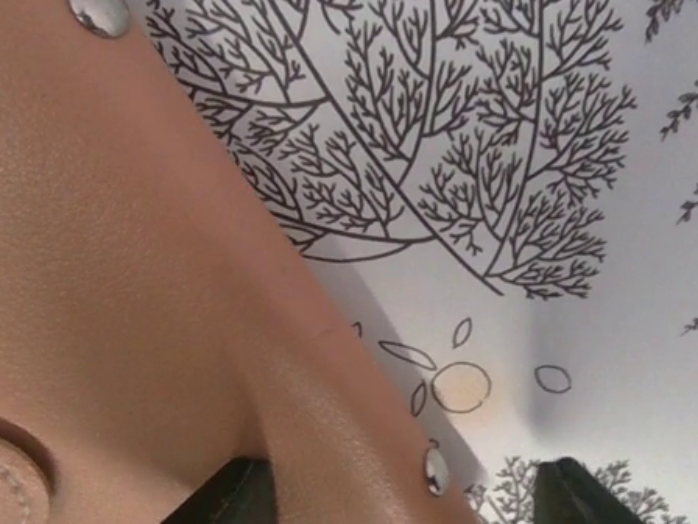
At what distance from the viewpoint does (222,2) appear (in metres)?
0.080

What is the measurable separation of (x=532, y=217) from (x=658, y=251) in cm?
1.9

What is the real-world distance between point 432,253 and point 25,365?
0.053 metres

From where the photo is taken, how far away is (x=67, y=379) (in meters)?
0.085

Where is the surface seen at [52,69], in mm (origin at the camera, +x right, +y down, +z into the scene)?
(-30, -20, 70)

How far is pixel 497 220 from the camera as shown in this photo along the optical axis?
9.0cm

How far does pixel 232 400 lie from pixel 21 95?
4.2 cm

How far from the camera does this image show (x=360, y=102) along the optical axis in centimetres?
8.4

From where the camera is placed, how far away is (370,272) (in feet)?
0.306

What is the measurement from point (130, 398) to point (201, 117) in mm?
36

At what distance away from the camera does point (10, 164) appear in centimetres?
7.3

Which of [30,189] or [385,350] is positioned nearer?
[30,189]

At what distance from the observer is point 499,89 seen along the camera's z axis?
8.3 centimetres

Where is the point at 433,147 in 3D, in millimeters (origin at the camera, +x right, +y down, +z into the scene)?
(11, -15, 86)

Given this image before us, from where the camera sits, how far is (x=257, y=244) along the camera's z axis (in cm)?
8.2

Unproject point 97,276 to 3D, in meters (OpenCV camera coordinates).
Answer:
(-0.029, 0.002, 0.079)

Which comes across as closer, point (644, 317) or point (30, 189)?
point (30, 189)

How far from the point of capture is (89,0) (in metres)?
0.071

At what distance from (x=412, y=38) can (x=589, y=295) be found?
0.044m

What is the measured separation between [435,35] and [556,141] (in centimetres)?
2.1
